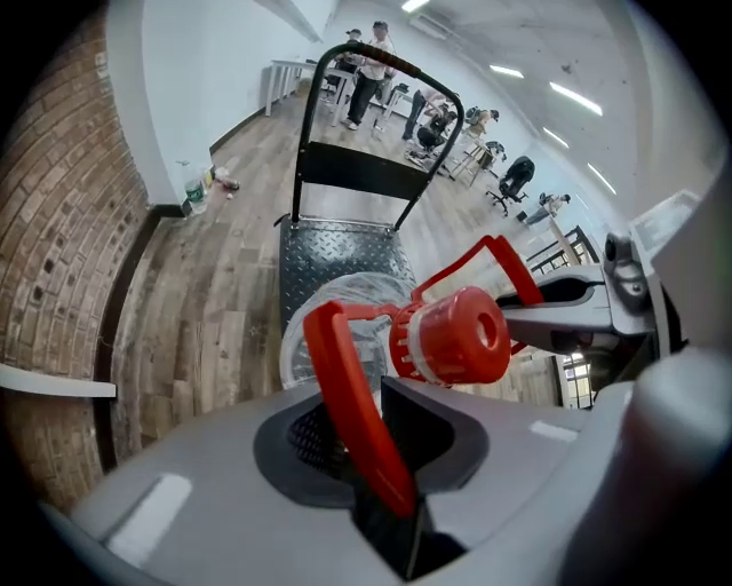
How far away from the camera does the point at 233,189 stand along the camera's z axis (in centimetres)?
82.3

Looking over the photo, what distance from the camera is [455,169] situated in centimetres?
247.0

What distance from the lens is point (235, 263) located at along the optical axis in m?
0.677

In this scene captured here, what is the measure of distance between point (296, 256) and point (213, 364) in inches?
20.79

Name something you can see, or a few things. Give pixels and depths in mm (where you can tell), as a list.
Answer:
- brick wall (57, 228)
- red handle (342, 377): 65 mm

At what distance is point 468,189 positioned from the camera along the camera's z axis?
2419mm

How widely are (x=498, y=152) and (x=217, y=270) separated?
20.900 ft

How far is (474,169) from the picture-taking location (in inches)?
119.99

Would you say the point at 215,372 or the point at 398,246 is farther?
the point at 398,246

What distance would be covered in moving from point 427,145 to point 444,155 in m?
3.150

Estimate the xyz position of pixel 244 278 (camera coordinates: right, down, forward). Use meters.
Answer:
(-0.532, -0.061, 0.670)

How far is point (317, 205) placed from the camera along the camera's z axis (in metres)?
1.003

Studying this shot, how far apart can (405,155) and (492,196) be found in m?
2.423

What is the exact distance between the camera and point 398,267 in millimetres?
789

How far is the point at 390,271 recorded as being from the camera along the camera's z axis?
2.483 feet

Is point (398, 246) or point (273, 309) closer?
point (273, 309)

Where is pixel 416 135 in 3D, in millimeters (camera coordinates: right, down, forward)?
(1012, -3044, 2577)

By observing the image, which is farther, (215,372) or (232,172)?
(232,172)
